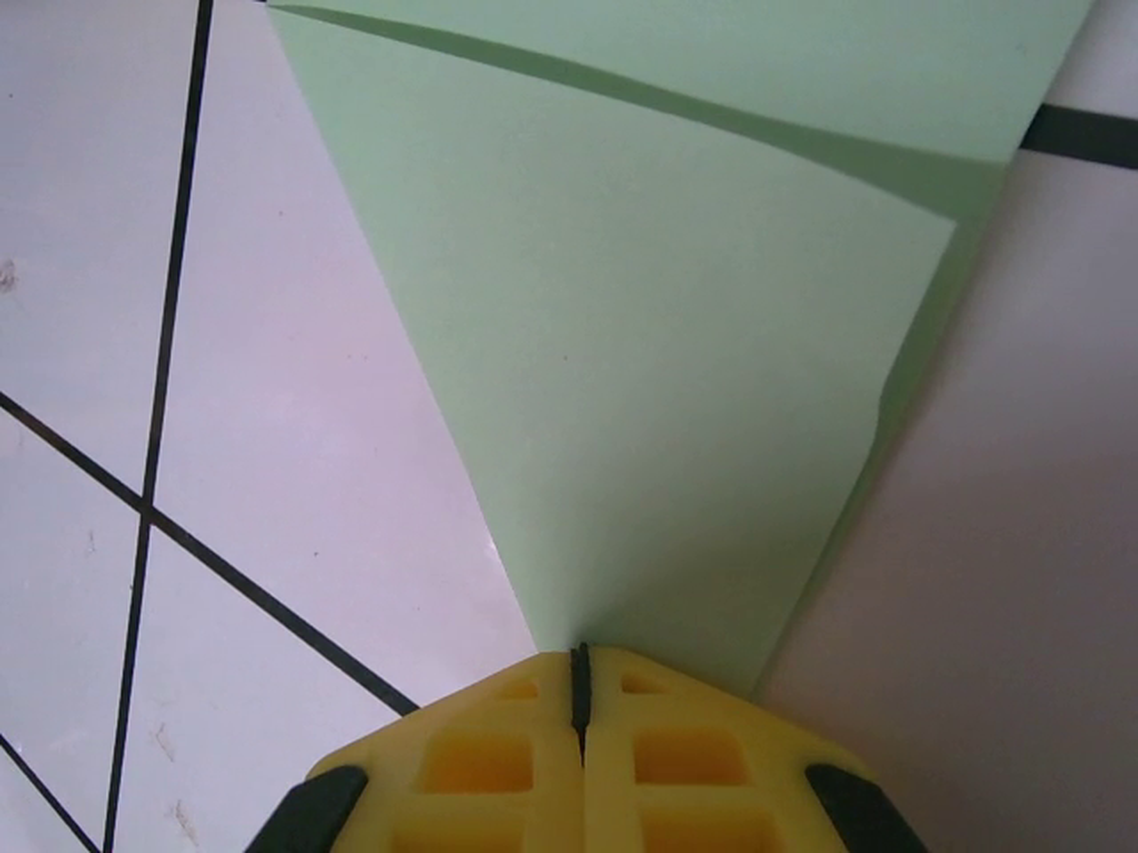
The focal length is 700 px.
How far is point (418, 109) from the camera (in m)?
0.098
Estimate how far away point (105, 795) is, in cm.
16.9
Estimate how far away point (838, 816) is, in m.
0.056
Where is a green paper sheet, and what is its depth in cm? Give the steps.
Position in the image: (662, 288)
Opposite edges: (523, 606), (648, 50)
Size in pixels = sqrt((648 - 523)^2 + (606 - 50)^2) = 570 px
True size: about 7.3 cm
Distance from the camera = focal length * true size / size in pixels = 700 * 7.3 / 570 = 9.0 cm
